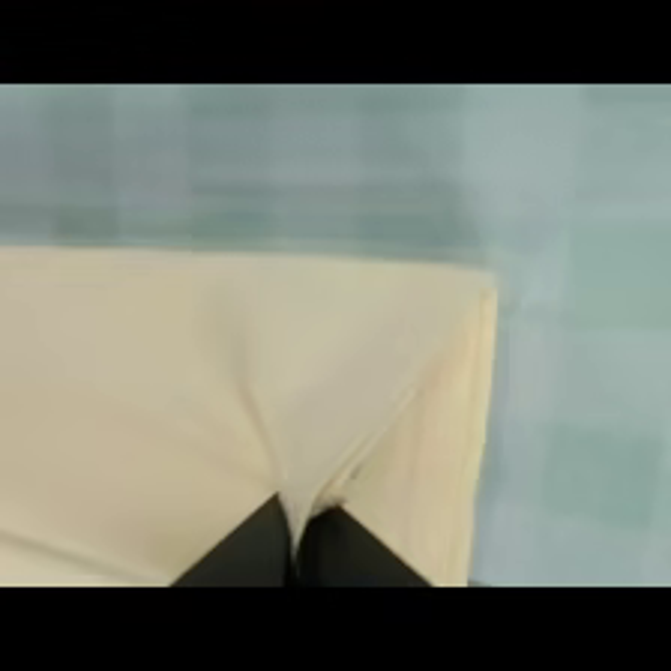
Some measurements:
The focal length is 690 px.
Please report the distance between the lens and the spot at (339, 534). I need it in cm.
=> 16 centimeters
Checking: how far is the spot at (633, 462) from my camera right now? I need it in cm.
=> 27 centimeters
Can you tell how far the spot at (283, 501) is from the camera? I need it in cm.
=> 18 centimeters
What is the Euclidean distance between the spot at (639, 268) and the spot at (621, 193)? I need it in cm.
=> 3 centimeters
Can you tell how far the spot at (639, 268) is from the camera? I need it in cm.
=> 25 centimeters
Out of the spot at (570, 534) and the spot at (621, 193), which is closer in?
=> the spot at (621, 193)
What's the distance to the spot at (498, 160) from the camera position? I need it in cm.
=> 25 centimeters
